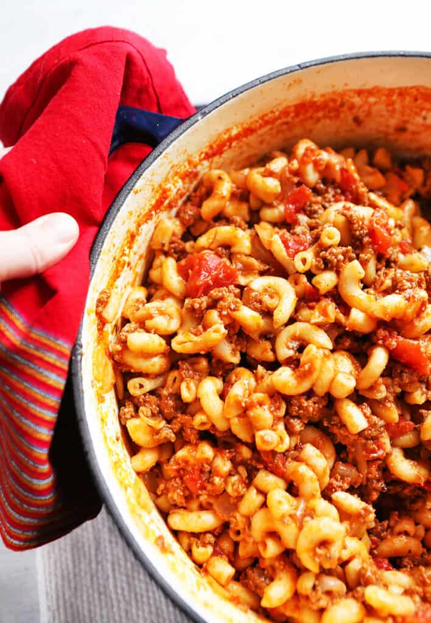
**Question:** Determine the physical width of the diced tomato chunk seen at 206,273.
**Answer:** 25 millimetres

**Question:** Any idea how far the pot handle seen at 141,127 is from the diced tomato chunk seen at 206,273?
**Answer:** 75 millimetres

